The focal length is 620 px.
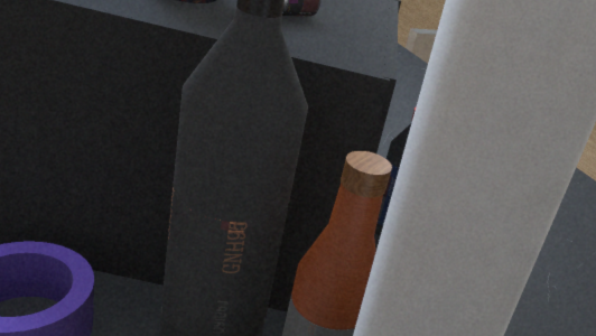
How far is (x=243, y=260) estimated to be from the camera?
0.46m

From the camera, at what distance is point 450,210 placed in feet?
0.74

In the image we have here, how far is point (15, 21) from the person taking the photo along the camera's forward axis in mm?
500

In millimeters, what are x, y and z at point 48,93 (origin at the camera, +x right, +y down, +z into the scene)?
(-200, -60, 525)

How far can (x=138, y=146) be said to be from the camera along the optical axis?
536mm

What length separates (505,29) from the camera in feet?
0.63

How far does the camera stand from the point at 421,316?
24.9 cm

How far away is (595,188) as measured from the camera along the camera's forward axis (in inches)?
37.82

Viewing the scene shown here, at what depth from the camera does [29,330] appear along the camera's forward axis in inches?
18.54

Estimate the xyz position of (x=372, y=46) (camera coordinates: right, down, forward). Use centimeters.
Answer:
(6.6, -10.7, 54.3)

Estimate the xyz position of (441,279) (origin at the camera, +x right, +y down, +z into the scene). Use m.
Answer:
(0.057, 0.044, 0.238)

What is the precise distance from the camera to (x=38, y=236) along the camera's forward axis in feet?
1.96
